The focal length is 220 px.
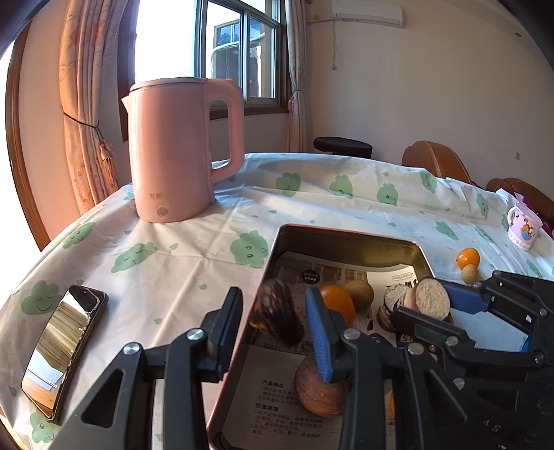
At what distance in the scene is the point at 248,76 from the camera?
1.52m

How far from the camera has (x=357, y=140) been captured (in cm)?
212.6

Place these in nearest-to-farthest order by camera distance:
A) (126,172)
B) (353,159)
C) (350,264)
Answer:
(350,264)
(353,159)
(126,172)

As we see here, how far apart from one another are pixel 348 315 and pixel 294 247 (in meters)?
0.10

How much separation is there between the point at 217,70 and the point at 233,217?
4.977 feet

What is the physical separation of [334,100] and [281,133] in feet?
2.53

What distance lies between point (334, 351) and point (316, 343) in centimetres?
1.4

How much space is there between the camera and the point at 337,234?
0.21m

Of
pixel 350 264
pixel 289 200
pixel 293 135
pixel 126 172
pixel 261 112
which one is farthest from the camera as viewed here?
pixel 293 135

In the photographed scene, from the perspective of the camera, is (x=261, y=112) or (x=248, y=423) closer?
(x=248, y=423)

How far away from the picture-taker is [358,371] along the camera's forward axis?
5.6cm

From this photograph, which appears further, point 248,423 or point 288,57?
point 288,57

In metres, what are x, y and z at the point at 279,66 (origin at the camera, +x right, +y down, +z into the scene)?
(0.037, -1.659, 1.835)

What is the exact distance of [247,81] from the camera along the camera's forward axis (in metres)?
1.54

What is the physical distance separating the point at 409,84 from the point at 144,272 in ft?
8.83

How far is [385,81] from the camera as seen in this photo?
178.5 cm

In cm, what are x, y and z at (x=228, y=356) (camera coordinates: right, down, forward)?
(-1.9, 5.3, 7.5)

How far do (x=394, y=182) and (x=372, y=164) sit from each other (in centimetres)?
5.8

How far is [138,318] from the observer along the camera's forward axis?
15.5 cm

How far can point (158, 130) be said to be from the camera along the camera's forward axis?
24.2cm

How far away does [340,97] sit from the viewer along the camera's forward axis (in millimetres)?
2107

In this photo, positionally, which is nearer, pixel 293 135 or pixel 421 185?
pixel 421 185

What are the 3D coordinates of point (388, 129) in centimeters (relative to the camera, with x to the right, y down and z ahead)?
(124.4, -108.1, 204.6)
